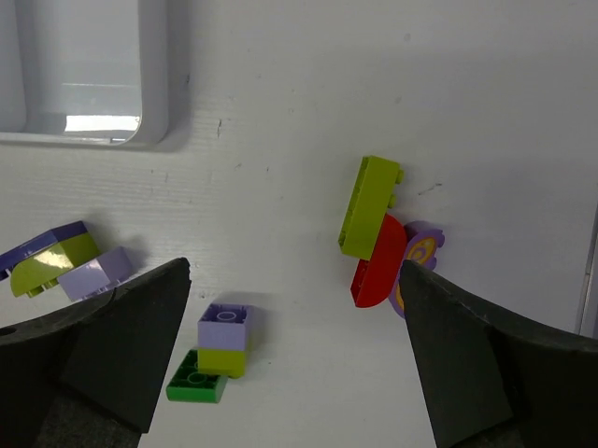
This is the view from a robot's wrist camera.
What is the true 3D distance from the curved red brick at 378,261 to the spot at pixel 504,245?
Answer: 101 millimeters
Which one's nearer, the long lime brick at 369,205 or the spot at pixel 184,235?
Answer: the long lime brick at 369,205
How far are the long lime brick at 369,205 and the spot at pixel 272,18 from each other?
Answer: 137 millimeters
Tell me the distance from the viewpoint to the curved red brick at 378,261.
Answer: 233 millimeters
Depth to the spot at pixel 576,218, please.
Answer: 259 millimeters
Looking at this photo, what's the depth of the spot at pixel 294,228?
Answer: 262 millimeters
Not the pixel distance, the real one: how far is the spot at pixel 294,228 from the spot at pixel 276,54?
Answer: 117 millimeters
